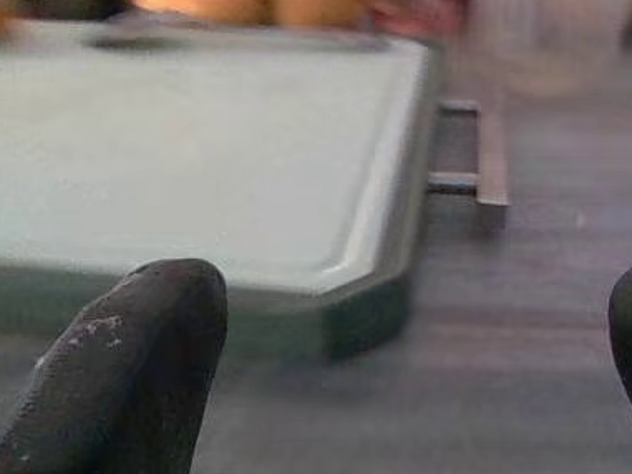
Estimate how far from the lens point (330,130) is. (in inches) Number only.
11.7
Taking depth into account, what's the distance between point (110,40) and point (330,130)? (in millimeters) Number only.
183
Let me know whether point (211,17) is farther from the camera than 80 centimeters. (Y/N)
N
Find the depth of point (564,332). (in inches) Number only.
7.9
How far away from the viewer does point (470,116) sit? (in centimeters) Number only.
33.8
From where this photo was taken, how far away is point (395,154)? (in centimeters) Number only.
27.3
